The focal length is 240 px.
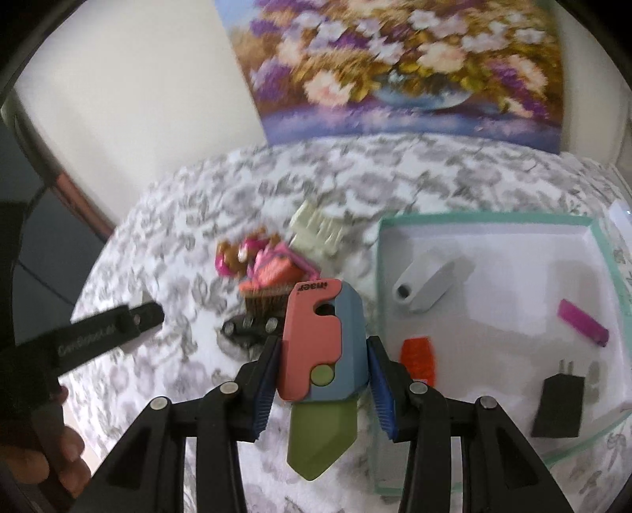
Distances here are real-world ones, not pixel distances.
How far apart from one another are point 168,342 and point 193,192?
329 millimetres

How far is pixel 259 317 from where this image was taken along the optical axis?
19.9 centimetres

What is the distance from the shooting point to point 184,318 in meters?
0.263

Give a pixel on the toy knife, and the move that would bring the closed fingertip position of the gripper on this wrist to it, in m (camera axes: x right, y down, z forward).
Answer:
[320, 355], offset (-0.001, -0.002, -0.025)

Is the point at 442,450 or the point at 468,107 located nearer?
the point at 442,450

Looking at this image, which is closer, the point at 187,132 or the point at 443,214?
the point at 443,214

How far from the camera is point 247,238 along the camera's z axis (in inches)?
9.73

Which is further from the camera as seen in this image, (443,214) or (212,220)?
(212,220)

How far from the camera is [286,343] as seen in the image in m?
0.111

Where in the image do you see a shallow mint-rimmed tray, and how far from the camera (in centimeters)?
[490, 219], 19.3 centimeters

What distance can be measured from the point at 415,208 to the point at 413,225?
47mm

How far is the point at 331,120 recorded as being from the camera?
0.367 meters

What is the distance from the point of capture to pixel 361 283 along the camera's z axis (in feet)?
0.740

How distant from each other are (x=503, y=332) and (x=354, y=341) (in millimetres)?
148

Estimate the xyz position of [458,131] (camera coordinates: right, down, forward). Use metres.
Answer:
(0.234, -0.248, 0.305)

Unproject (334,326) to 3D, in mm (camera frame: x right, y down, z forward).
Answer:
(7, 23, 113)

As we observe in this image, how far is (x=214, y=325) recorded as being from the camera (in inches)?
9.69

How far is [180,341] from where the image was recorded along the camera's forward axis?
0.812 ft

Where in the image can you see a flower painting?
[399, 67]

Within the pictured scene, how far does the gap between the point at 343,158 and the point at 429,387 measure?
349mm
